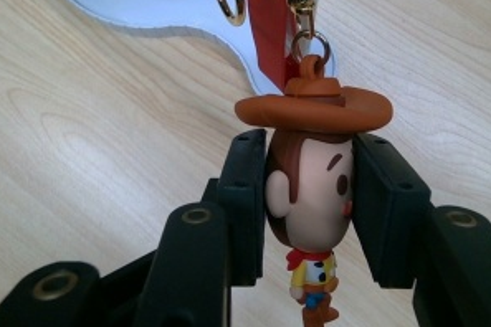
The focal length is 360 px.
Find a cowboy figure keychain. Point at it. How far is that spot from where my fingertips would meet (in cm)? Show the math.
Where the fingertips would meet: at (307, 169), depth ≈ 11.2 cm
Cowboy figure keychain: at (321, 111), depth ≈ 8.6 cm
Ahead = object depth - fingertip depth = 8.6 - 11.2 = -2.6 cm
Right of the fingertips ≈ 0.1 cm
Down from the fingertips ≈ -1.5 cm
Straight-line distance = √(ahead² + right² + down²) = √((-2.6)² + 0.1² + (-1.5)²) = 3.0 cm
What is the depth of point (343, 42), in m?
0.25
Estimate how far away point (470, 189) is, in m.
0.24
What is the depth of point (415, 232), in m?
0.08
